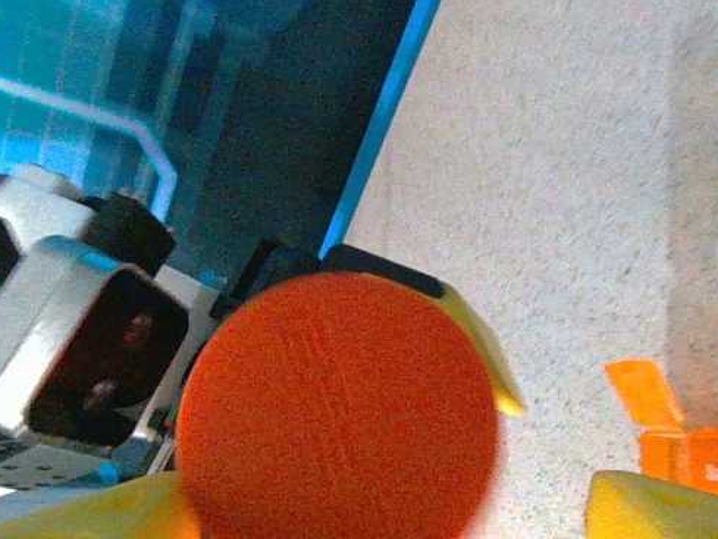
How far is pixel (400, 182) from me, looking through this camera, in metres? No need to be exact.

around 0.62 meters

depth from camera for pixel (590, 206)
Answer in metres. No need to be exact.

around 0.38 meters

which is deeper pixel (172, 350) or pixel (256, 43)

pixel (256, 43)

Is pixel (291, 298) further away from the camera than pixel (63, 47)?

no

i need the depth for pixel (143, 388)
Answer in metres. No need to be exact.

around 0.15 meters

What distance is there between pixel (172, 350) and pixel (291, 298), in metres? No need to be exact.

around 0.08 meters

